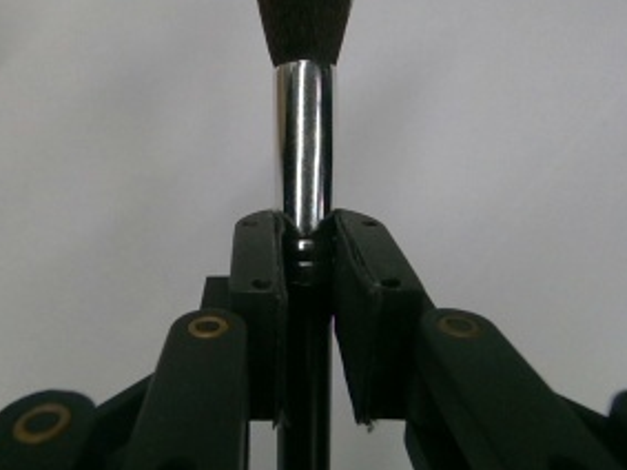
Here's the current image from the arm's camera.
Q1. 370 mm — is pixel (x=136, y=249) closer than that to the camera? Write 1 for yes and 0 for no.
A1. 1

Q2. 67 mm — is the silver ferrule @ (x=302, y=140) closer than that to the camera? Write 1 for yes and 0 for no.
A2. 0

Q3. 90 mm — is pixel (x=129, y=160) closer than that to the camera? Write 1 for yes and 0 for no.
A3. 0

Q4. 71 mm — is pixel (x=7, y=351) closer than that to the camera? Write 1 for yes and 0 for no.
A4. 0

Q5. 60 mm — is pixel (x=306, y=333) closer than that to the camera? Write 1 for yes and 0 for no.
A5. 0

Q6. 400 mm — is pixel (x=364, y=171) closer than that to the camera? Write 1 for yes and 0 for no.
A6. 1

